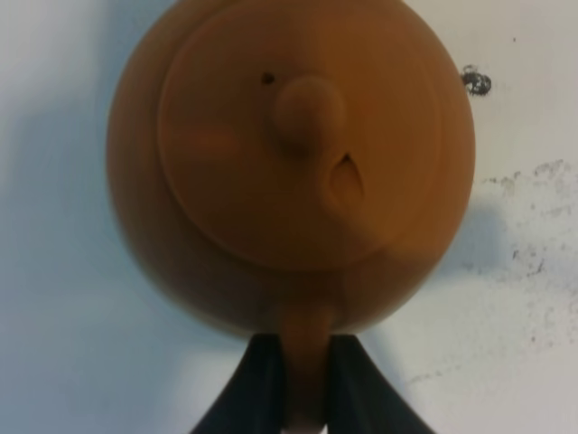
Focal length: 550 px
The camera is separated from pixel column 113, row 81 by 174 mm.
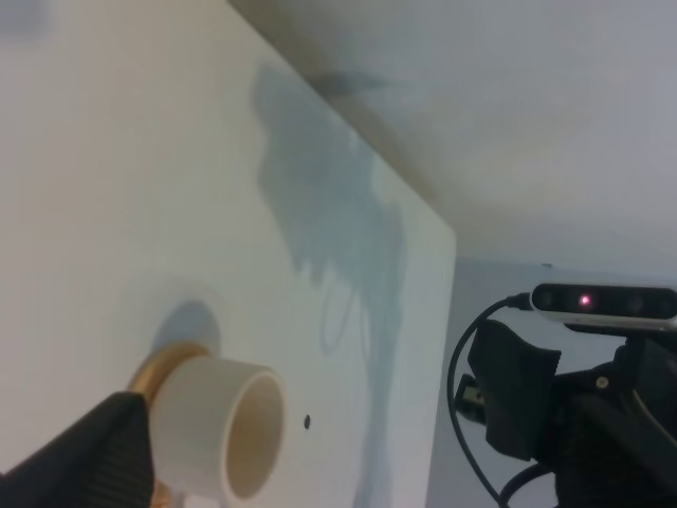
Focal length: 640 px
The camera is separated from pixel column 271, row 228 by 347 mm.
